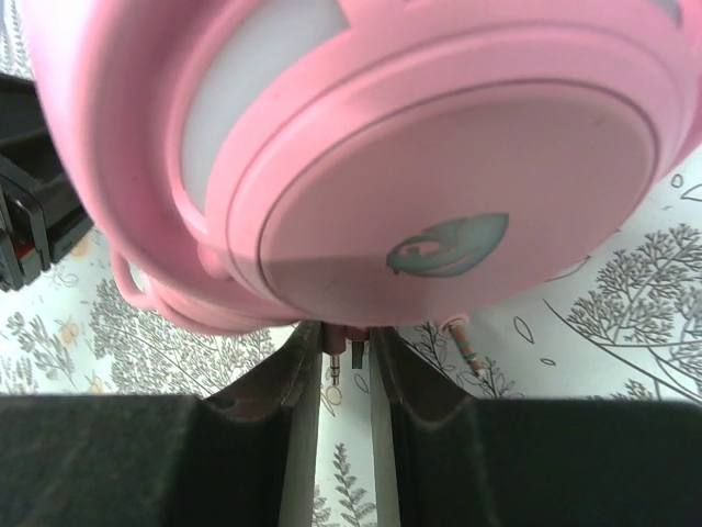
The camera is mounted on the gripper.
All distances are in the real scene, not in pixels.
[request] What's the length of the vector from point (29, 309) to point (448, 335)?
[reply] 32 cm
[request] From where the camera sits, does point (29, 309) lie nearer than point (150, 339)? Write 1 for yes and 0 for no.
[reply] 0
[request] distance camera point (282, 331)
[reply] 18 cm
[request] Please determine whether point (448, 335) is closer to the camera than point (231, 287). Write 1 for yes and 0 for no.
[reply] 0
[request] How far off is point (663, 186) from whoever took this picture?
[reply] 11 cm
